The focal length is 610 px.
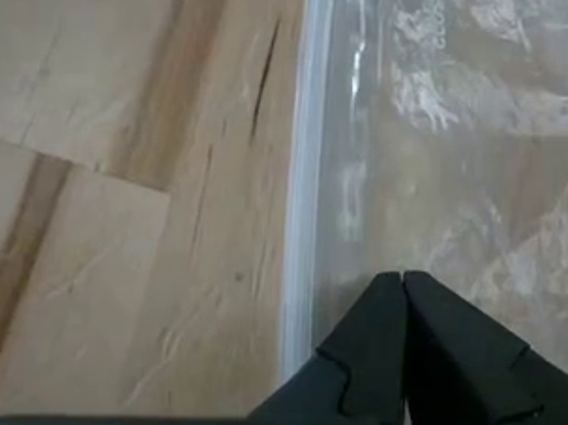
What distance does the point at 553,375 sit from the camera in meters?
0.066

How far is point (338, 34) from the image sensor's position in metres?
0.107

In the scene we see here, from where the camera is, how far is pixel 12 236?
8.6cm

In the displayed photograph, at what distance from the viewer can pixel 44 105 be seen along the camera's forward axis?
0.295ft

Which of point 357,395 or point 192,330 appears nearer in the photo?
point 357,395

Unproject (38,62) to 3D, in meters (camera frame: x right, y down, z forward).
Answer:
(-0.035, -0.022, 0.091)

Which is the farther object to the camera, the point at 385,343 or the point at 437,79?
the point at 437,79

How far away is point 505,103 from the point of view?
11.7cm

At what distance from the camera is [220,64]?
0.327ft

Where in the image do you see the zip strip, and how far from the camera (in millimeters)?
(302, 330), 99 millimeters

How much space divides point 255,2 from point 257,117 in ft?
0.066

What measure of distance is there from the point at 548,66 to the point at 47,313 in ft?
0.342

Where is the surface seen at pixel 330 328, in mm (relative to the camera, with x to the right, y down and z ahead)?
(8, 19, 101)

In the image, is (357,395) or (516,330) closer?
(357,395)

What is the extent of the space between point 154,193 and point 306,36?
3.8 centimetres

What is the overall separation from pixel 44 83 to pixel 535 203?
9.0cm

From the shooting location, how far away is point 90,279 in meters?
0.089

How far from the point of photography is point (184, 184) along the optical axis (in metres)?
0.096
